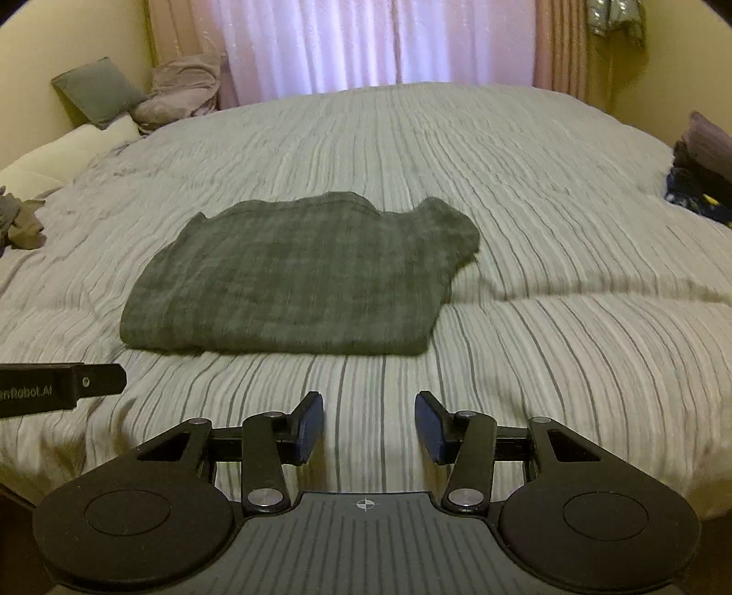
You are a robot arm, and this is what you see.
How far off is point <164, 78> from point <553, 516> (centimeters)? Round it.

197

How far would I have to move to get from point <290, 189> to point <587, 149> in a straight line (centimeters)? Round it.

57

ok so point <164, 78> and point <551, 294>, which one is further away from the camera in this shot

point <164, 78>

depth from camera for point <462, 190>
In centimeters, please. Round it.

37

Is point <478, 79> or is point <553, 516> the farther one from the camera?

point <478, 79>

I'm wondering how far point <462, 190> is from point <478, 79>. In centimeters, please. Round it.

148

